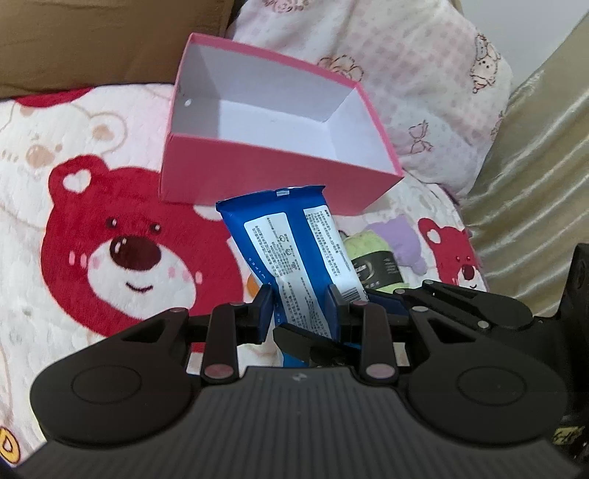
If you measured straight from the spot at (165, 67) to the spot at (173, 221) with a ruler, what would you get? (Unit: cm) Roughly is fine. approximately 25 centimetres
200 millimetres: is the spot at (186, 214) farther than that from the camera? yes
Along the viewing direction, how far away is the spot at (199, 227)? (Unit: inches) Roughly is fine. approximately 12 inches
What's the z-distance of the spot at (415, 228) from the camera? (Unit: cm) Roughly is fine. approximately 47 centimetres
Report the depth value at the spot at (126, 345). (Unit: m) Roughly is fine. approximately 0.06 metres
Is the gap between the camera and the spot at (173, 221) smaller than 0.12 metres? no
